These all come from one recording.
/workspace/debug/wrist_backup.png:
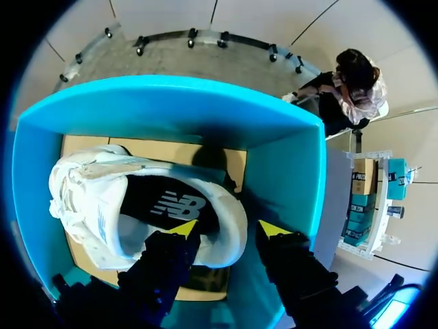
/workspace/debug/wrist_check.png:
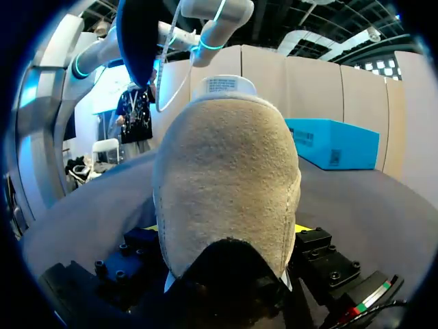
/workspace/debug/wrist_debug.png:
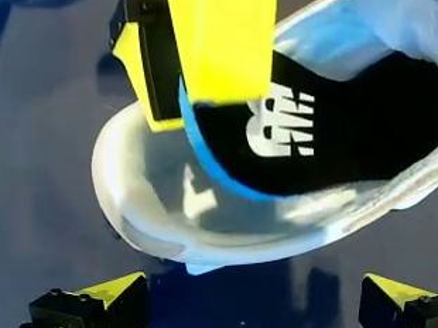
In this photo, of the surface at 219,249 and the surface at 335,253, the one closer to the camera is the surface at 219,249.
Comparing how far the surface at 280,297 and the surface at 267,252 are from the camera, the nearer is the surface at 267,252.
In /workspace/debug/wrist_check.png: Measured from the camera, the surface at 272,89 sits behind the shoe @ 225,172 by 1.455 m.
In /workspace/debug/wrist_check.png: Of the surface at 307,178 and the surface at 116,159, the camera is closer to the surface at 307,178.
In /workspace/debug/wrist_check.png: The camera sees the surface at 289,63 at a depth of 1.433 m.
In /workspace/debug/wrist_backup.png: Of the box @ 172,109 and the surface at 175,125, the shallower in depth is the box @ 172,109.
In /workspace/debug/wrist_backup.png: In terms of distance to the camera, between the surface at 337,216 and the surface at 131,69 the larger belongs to the surface at 131,69.
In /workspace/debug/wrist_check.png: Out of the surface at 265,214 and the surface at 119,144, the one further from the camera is the surface at 119,144.
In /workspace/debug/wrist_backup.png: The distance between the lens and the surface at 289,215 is 0.097 m.
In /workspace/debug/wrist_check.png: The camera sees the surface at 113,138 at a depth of 1.454 m.
